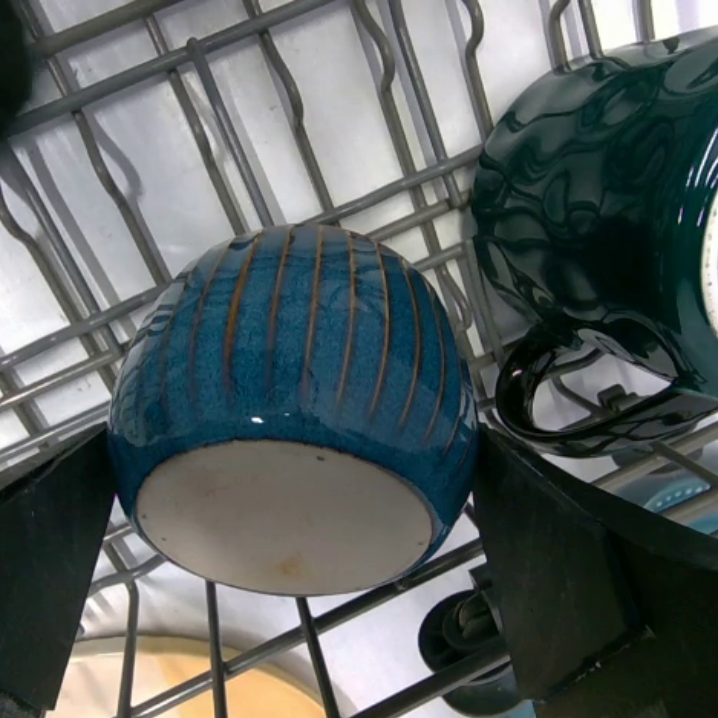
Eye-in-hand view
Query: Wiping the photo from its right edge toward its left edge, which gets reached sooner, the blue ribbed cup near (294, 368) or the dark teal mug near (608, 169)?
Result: The dark teal mug.
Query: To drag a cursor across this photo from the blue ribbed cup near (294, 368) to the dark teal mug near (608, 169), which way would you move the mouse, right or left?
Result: Right.
